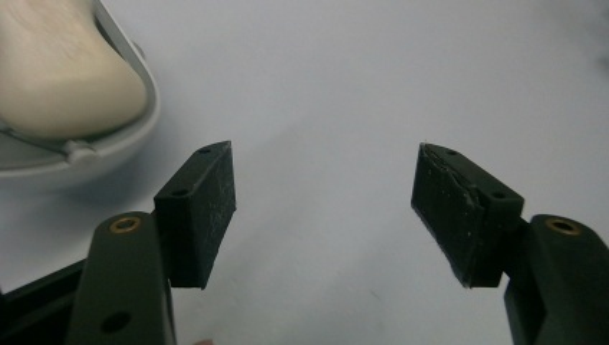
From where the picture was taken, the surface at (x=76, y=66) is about 11.9 cm away.
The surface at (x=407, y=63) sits 23.7 cm from the camera.
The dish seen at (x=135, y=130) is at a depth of 13.6 cm.
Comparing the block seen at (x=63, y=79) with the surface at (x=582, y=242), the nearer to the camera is the surface at (x=582, y=242).
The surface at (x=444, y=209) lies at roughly 9.0 cm from the camera.
